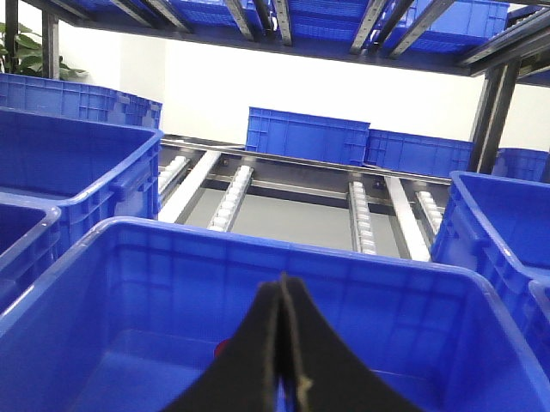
### Where along the depth axis is the spot at (x=83, y=390), counting from the camera?
about 45 cm

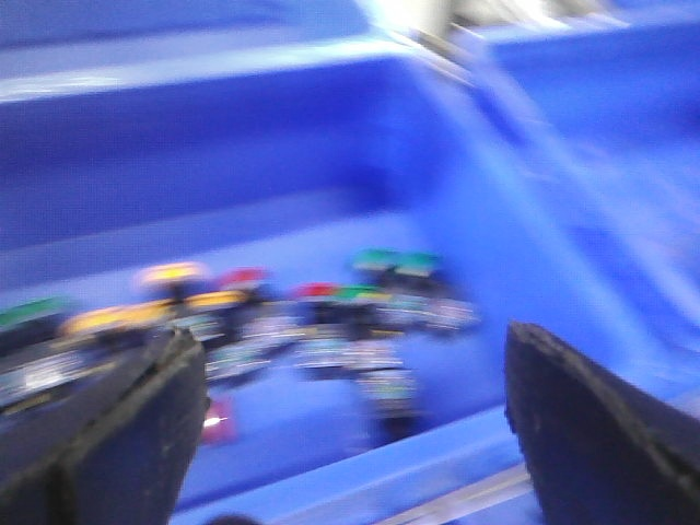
### Where along the depth axis is the spot at (x=629, y=132), counting from the camera?
about 61 cm

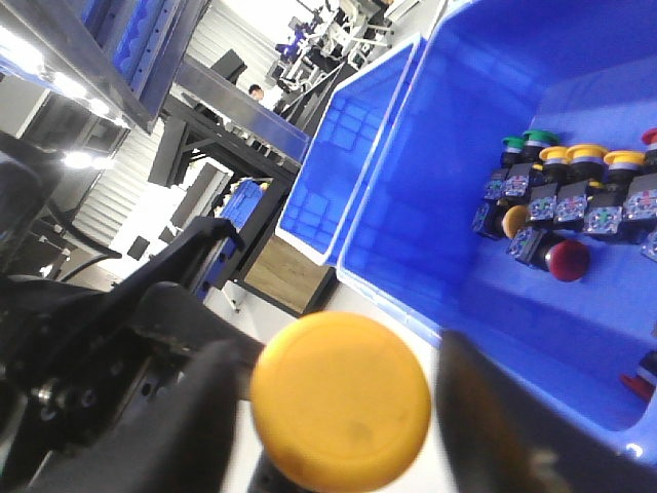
### Where along the depth axis is the spot at (x=470, y=250), counting from the camera?
about 62 cm

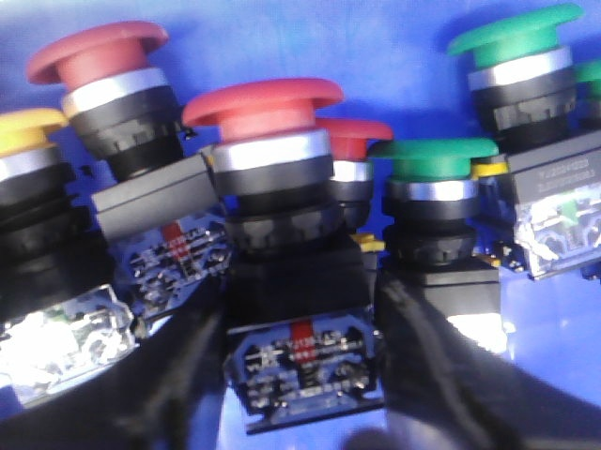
### Where along the depth axis is the spot at (x=238, y=234), counting from the camera?
about 10 cm

